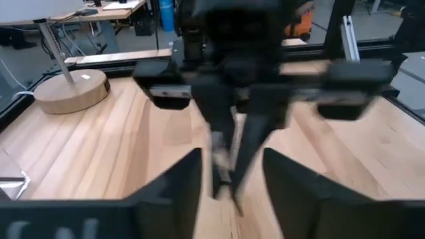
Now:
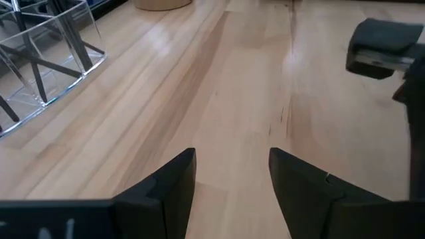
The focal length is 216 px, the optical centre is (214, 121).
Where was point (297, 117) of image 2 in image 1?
[246, 228]
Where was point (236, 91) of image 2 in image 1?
hidden
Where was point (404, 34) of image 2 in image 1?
moved
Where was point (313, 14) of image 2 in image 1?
hidden
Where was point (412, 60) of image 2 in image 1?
moved
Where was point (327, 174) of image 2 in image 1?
on the gripper
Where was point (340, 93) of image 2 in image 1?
hidden
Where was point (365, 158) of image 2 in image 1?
out of view
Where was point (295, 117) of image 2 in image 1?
[244, 230]
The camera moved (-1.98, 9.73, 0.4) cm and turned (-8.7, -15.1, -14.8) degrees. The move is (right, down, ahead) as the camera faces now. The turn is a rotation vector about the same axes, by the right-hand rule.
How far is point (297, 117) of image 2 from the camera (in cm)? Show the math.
In image 1: (246, 228)
Lens distortion: small
With the camera's turn undone = (246, 228) rotated by (8.7, 15.1, 14.8) degrees = (278, 206)
Disparity in y = 206 - 117 = 89 px
Pixels from centre = 206 - 121 = 85 px
Depth = (focal length * move down - pixels from centre * move ahead) / disparity = (216 * 9.73 - 85 * 0.4) / 89 = (2101.68 - 34) / 89 = 2067.68 / 89 = 23.2 cm
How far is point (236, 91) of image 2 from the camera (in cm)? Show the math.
In image 1: hidden, so can't triangulate
Depth: about 26.0 cm
